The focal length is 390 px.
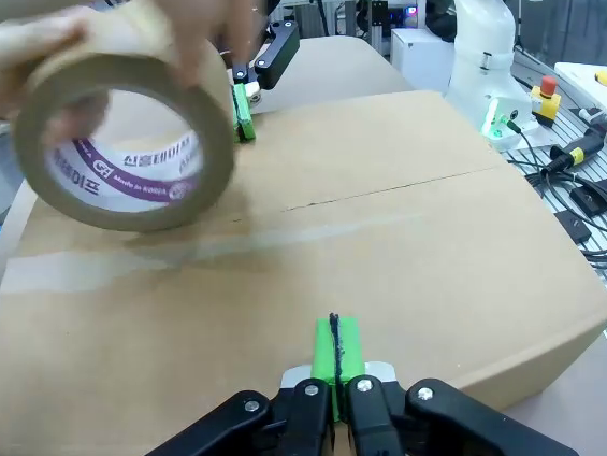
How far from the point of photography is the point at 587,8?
221.8 centimetres

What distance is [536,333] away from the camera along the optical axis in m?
0.15

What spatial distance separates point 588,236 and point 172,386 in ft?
2.00

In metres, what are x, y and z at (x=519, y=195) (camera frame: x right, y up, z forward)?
(0.137, 0.021, 0.221)

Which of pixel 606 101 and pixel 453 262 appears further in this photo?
pixel 606 101

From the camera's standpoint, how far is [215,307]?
175 millimetres

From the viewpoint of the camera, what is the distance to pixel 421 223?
209 millimetres

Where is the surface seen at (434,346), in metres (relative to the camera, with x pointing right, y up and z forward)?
(0.056, -0.051, 0.155)

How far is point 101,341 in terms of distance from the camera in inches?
6.41

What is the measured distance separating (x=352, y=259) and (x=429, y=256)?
0.04 meters

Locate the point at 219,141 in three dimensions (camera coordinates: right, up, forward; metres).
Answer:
(-0.038, 0.039, 0.169)

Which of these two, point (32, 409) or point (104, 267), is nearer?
point (32, 409)

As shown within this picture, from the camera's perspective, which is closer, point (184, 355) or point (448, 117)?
point (184, 355)

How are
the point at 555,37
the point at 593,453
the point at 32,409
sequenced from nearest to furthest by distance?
the point at 32,409 → the point at 593,453 → the point at 555,37

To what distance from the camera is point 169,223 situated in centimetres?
21.2

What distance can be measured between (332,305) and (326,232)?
4.8cm

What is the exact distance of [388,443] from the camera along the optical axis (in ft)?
0.25

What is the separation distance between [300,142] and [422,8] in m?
2.15

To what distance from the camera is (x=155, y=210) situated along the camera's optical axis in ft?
0.66

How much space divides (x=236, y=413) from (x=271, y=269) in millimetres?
108

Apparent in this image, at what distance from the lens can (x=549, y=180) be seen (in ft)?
1.94

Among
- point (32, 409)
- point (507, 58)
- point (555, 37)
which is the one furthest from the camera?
point (555, 37)

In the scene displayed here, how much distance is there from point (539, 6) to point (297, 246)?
3.78 meters
